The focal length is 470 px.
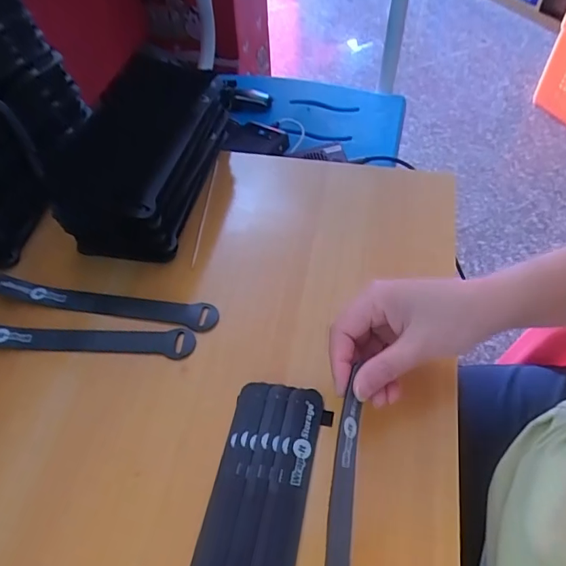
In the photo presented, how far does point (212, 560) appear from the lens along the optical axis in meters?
0.29

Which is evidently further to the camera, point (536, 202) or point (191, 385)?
point (536, 202)

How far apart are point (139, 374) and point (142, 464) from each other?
0.230ft

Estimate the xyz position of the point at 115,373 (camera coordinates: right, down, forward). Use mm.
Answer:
(-134, 72, 373)

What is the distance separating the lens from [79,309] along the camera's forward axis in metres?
0.42

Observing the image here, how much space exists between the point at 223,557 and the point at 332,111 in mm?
691

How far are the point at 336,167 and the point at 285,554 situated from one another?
1.214 feet

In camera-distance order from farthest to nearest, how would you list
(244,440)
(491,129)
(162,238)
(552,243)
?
1. (491,129)
2. (552,243)
3. (162,238)
4. (244,440)

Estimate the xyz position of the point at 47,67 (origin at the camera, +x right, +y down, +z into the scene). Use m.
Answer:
(-0.263, -0.241, 0.523)

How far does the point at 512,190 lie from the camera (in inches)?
52.02

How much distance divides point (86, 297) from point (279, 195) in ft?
0.76

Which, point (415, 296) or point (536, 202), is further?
point (536, 202)

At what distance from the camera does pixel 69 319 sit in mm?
417

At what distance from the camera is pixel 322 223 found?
54.4cm

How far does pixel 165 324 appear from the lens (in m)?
0.40

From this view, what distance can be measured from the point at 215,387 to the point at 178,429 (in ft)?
0.13

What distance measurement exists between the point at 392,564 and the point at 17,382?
0.34 meters

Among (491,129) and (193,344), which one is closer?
(193,344)

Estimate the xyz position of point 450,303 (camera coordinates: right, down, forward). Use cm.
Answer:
(10.9, 1.3, 30.5)

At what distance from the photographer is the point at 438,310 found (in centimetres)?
30.2

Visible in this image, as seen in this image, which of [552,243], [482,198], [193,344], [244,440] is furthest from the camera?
[482,198]

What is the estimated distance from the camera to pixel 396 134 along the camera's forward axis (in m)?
0.81

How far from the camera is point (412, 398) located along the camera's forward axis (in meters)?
0.39
